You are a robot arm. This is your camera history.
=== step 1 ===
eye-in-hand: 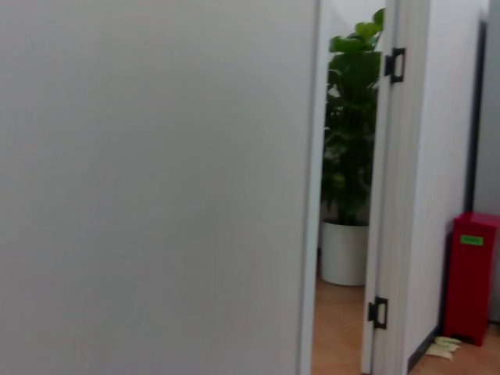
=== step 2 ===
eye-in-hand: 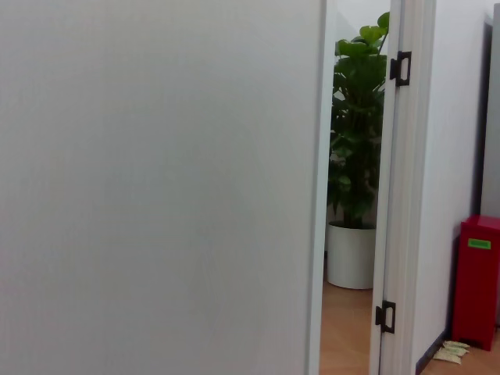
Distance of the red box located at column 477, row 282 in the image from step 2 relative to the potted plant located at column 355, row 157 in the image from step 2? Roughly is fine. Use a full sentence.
The distance separating the potted plant located at column 355, row 157 in the image from step 2 and the red box located at column 477, row 282 in the image from step 2 is roughly 88 centimetres.
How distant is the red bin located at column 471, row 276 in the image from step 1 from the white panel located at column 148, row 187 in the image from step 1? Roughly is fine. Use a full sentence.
The red bin located at column 471, row 276 in the image from step 1 lies at a distance from the white panel located at column 148, row 187 in the image from step 1 of about 192 centimetres.
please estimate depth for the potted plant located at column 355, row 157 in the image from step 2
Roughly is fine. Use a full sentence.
The camera is separated from the potted plant located at column 355, row 157 in the image from step 2 by 263 centimetres.
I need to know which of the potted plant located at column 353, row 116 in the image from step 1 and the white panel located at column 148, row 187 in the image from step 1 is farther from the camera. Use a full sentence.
Depth comparison of the potted plant located at column 353, row 116 in the image from step 1 and the white panel located at column 148, row 187 in the image from step 1: the farther is the potted plant.
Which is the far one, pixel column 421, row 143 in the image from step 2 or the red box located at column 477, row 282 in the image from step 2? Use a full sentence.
Of pixel column 421, row 143 in the image from step 2 and the red box located at column 477, row 282 in the image from step 2, the one sitting further away is the red box located at column 477, row 282 in the image from step 2.
